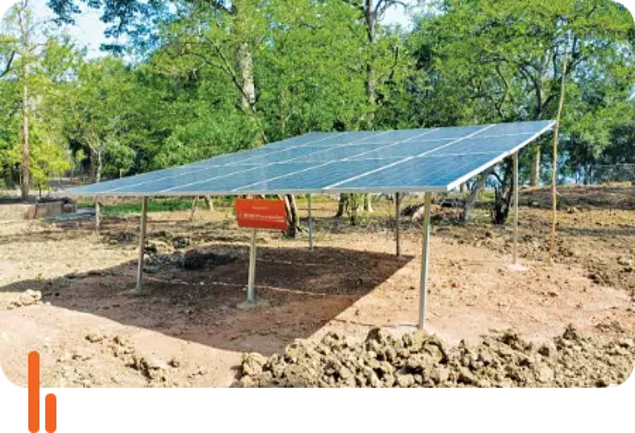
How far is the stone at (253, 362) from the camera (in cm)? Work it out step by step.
Opposite edges: (240, 362), (266, 362)
Real size ≈ 30.1 cm
Size in pixels = 266 - 240 = 26 px
Focal length ≈ 550 px
Depth = focal length × real size / size in pixels = 550 × 30.1 / 26 = 636.7 cm
